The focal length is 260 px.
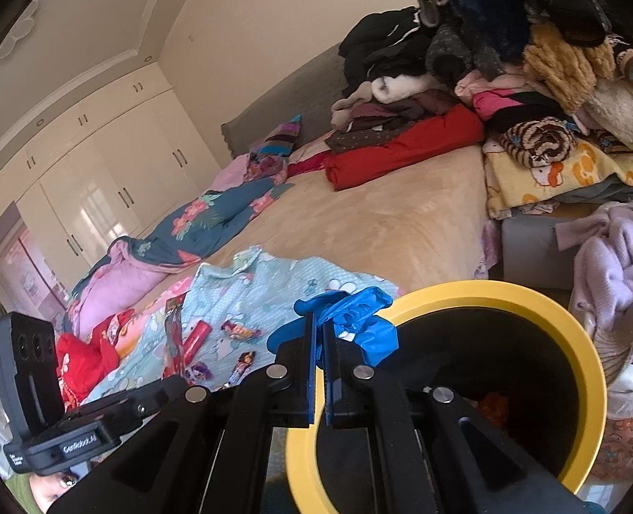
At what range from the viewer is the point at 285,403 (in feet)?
0.23

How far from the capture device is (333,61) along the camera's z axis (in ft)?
3.86

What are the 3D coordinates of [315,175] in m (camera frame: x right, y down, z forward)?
(-0.004, -0.377, 1.150)

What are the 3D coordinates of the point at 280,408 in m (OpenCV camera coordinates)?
(-0.011, 0.046, 0.068)

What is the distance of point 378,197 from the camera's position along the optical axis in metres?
0.60

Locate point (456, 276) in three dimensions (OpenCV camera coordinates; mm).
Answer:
(265, 36, 435)

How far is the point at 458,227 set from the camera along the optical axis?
474mm

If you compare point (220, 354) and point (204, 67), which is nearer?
point (220, 354)

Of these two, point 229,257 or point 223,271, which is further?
point 229,257

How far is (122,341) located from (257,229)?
614 millimetres

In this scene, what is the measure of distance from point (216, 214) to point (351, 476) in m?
1.03

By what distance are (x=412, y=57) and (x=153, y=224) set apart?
287.4 centimetres

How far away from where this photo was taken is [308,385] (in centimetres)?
7.8

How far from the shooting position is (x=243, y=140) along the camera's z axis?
80.66 inches

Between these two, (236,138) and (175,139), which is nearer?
(236,138)

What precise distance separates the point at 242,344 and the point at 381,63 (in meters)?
0.92

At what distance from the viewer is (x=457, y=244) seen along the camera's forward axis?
0.46 metres

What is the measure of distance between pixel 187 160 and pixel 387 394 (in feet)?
10.81

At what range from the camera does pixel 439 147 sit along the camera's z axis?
604 millimetres

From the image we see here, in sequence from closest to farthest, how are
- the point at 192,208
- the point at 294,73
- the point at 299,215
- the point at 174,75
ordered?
the point at 299,215 → the point at 192,208 → the point at 294,73 → the point at 174,75

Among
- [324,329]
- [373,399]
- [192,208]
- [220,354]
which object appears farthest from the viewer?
[192,208]

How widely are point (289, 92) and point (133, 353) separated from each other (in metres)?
1.72

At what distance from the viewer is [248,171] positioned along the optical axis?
4.766 ft
